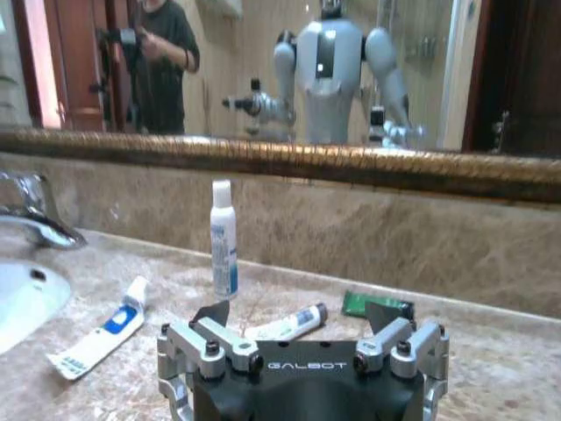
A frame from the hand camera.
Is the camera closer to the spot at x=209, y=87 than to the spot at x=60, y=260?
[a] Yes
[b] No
[b]
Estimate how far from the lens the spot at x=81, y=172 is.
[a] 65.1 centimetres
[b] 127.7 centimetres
[a]
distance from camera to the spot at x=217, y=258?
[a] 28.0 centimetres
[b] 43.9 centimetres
[b]
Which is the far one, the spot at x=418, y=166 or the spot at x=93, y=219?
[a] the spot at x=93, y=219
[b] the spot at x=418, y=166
[a]
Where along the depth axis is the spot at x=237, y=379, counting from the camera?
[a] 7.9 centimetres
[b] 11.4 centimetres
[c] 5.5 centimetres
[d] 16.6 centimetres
[b]
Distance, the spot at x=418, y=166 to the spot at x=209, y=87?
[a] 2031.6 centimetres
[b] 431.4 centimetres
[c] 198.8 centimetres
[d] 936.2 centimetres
[c]
